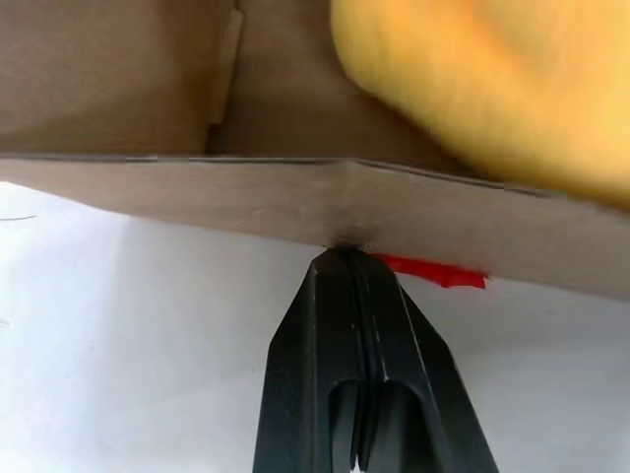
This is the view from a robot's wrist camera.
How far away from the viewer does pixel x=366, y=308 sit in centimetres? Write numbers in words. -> seven centimetres
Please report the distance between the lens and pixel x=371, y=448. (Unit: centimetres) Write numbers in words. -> six centimetres
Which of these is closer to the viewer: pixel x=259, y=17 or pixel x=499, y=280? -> pixel x=499, y=280
